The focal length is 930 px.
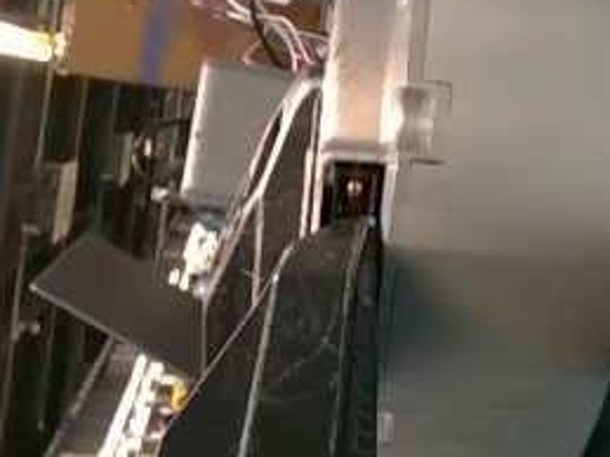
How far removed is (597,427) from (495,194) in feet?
0.11

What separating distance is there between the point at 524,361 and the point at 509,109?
0.084 ft

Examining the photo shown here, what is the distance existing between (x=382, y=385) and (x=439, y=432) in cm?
1.0

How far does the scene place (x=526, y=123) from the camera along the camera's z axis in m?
0.09

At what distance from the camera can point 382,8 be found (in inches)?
3.79

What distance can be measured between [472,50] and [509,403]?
0.122 feet

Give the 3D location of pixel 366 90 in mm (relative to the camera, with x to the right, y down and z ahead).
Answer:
(6, -14, 93)

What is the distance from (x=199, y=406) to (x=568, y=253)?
0.124ft

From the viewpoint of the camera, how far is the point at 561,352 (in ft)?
0.30

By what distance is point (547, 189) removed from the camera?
0.283 ft

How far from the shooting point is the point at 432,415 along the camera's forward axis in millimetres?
99

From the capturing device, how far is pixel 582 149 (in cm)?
8.6

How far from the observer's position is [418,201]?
0.09 meters

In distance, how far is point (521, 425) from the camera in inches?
3.90

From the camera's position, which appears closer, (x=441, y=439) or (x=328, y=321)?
(x=328, y=321)

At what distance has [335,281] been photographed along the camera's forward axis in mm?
78

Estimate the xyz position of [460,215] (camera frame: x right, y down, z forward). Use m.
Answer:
(0.015, -0.001, 0.087)

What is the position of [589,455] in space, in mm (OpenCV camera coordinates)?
(34, 27, 110)
